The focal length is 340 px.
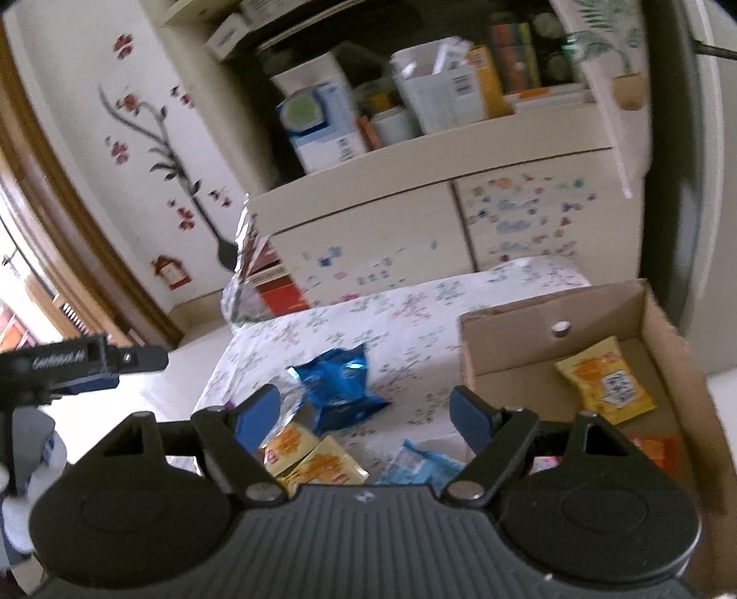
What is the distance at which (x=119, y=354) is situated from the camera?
0.176 meters

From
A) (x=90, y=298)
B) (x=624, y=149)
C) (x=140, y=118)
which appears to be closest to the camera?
(x=624, y=149)

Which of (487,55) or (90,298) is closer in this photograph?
(487,55)

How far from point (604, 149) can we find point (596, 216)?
9.4cm

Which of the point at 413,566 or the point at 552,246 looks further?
the point at 552,246

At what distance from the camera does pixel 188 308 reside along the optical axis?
4.336ft

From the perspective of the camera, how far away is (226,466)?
0.062 metres

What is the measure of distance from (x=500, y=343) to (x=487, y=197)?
192 millimetres

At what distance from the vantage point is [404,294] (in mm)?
478

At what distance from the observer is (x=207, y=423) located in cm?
8.0

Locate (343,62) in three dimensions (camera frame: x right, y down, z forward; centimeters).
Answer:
(-3.1, -35.6, 40.2)

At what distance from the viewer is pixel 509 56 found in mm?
319

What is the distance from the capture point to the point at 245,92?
43.7 centimetres

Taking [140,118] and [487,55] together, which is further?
[140,118]

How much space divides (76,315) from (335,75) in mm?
1644

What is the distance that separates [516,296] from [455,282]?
0.090 m

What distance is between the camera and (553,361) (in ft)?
0.978

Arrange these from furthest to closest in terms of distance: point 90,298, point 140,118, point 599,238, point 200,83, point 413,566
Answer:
point 90,298 > point 140,118 > point 599,238 > point 200,83 > point 413,566

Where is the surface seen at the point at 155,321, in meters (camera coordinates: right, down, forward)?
(-0.874, 0.048, 1.247)

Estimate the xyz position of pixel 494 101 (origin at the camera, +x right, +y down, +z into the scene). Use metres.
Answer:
(0.150, -0.242, 0.324)

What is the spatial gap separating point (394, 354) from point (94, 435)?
1573 mm

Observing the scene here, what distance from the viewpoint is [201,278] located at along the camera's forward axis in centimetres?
121.9

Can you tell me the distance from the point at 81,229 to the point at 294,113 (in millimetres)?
1147
